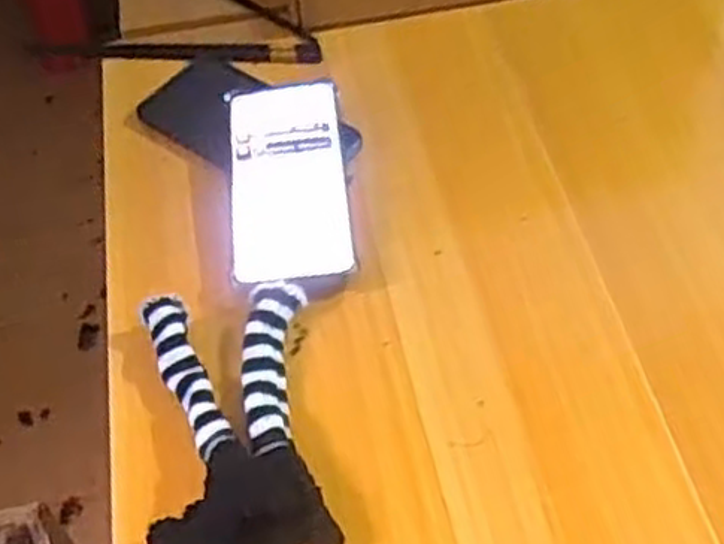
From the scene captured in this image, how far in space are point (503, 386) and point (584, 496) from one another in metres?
0.074

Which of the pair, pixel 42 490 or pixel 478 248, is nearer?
pixel 478 248

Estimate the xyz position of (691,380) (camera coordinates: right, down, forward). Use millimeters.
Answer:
(180, 59, 542)

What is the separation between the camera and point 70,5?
1237 millimetres

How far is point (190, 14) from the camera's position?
73.8 cm

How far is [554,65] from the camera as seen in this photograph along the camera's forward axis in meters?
0.702

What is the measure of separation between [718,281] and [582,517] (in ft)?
0.574

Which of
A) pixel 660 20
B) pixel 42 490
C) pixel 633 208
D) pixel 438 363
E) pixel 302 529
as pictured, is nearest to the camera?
pixel 302 529

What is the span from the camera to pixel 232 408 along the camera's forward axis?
0.531m

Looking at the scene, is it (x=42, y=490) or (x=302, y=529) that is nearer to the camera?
(x=302, y=529)

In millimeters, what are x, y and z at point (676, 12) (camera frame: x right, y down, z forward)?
(233, -193, 734)

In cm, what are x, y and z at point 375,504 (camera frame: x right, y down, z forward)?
(0.6, 12.0, 50.1)

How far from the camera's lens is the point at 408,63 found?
0.710 m

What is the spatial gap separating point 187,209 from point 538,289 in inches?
9.08

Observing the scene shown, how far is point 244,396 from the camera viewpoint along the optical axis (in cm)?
53.0

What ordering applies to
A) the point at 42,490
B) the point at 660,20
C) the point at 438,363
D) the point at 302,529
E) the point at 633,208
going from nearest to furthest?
the point at 302,529
the point at 438,363
the point at 633,208
the point at 660,20
the point at 42,490

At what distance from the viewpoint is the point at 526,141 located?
65.7 cm

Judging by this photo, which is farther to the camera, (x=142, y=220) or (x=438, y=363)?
(x=142, y=220)

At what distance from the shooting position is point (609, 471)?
50.9 cm

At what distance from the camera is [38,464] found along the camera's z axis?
1.049 metres

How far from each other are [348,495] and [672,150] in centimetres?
32.0

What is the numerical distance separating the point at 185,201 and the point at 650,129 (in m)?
0.315

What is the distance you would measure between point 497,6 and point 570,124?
0.131 meters
